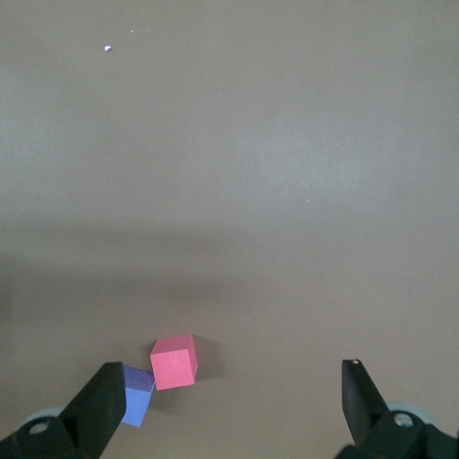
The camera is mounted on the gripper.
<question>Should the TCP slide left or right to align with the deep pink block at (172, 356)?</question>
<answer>left</answer>
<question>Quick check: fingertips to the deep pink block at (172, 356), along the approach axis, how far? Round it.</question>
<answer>38 cm</answer>
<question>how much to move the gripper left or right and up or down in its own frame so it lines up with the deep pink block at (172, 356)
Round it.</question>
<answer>12 cm to the left, 18 cm down</answer>
